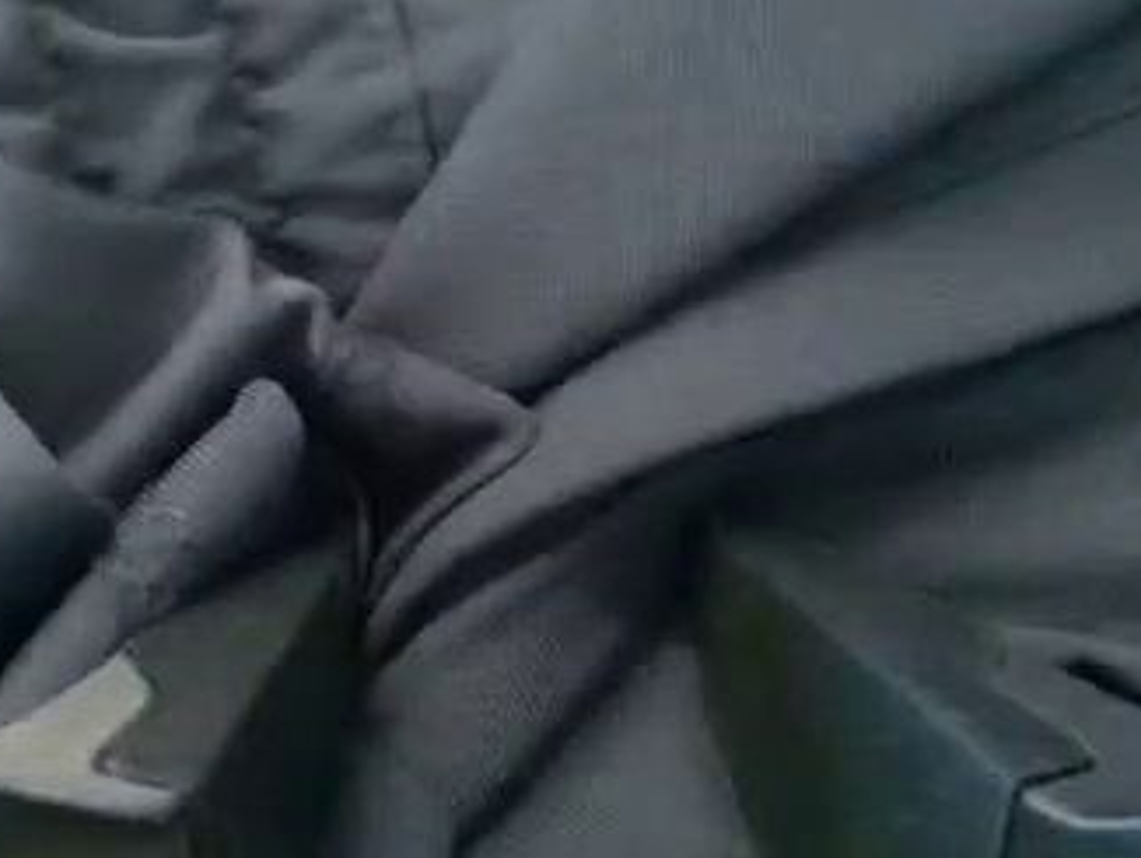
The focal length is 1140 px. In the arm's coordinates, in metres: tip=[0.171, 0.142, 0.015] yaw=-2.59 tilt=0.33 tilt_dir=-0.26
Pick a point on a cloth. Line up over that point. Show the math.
Cloth: pixel (397, 429)
Going straight down, the gripper lands at: (508, 550)
Error right in the image ≈ -0.007 m
Error up in the image ≈ 0.014 m
Image right, in the arm's axes = (cos(yaw), sin(yaw)) = (cos(-2.59), sin(-2.59)) = (-0.852, -0.524)
Image up, in the arm's axes = (-sin(yaw), cos(yaw)) = (0.524, -0.852)
Move = error right * image right + error up * image up = -0.007 * (-0.852, -0.524) + 0.014 * (0.524, -0.852) = (0.013, -0.008) m
New position = tip + move = (0.171, 0.142) + (0.013, -0.008) = (0.184, 0.134) m
Length of the move = sqrt(0.013^2 + (-0.008)^2) = 0.015 m
Lined up before the move (within 0.02 m)? 0.015 < 0.02, so yes
